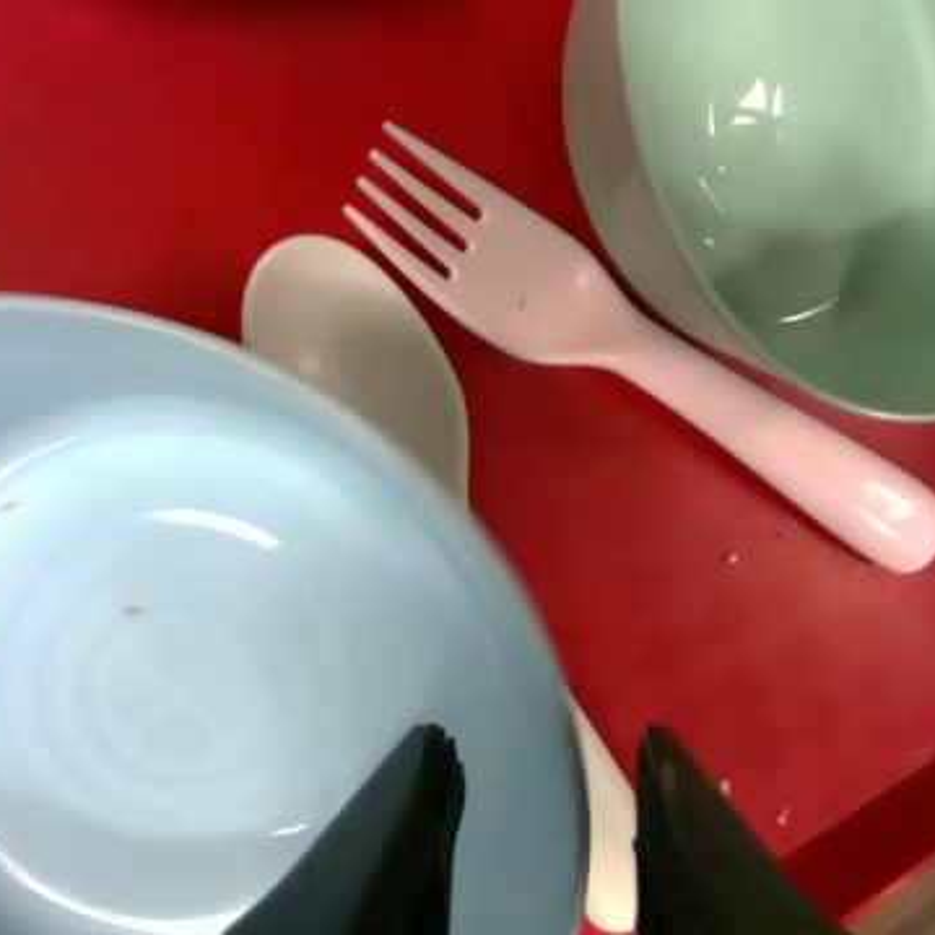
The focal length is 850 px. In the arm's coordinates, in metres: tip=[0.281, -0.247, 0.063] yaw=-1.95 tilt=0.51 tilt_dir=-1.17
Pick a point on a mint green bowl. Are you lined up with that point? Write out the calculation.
Mint green bowl: pixel (868, 167)
Spot straight below the gripper: (469, 682)
Gap right in the image ≈ 0.102 m
Gap up in the image ≈ 0.090 m
Image right, in the arm's axes = (cos(yaw), sin(yaw)) = (cos(-1.95), sin(-1.95)) = (-0.370, -0.929)
Image up, in the arm's axes = (-sin(yaw), cos(yaw)) = (0.929, -0.370)
Move = gap right × image right + gap up × image up = 0.102 × (-0.370, -0.929) + 0.090 × (0.929, -0.370) = (0.046, -0.128) m
Target = tip + move = (0.281, -0.247) + (0.046, -0.128) = (0.327, -0.375) m
Distance to move = √(0.046² + (-0.128)²) = 0.136 m
Lined up (within 0.02 m)? 0.136 ≥ 0.02, so no
